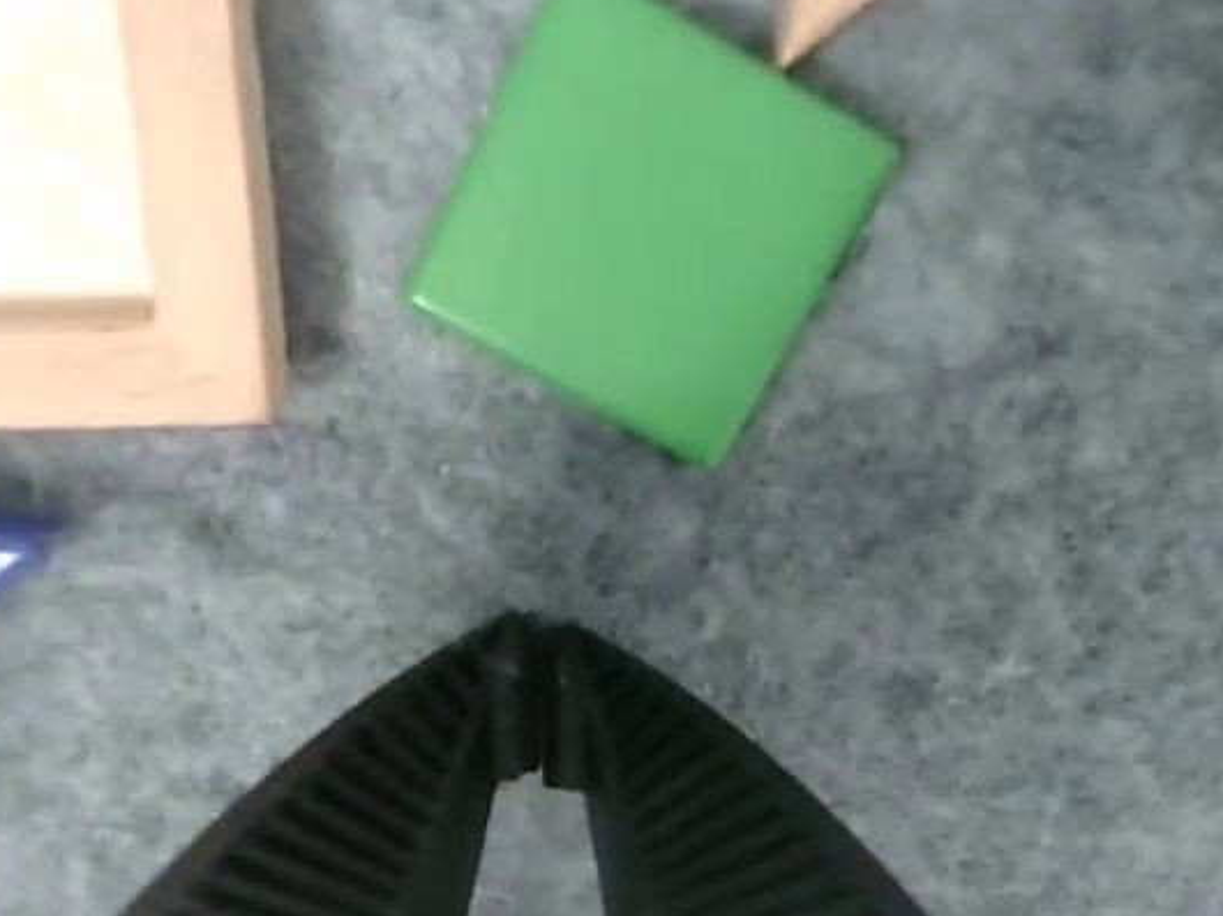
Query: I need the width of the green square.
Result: approx. 3.5 cm
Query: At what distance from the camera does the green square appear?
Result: approx. 9.6 cm
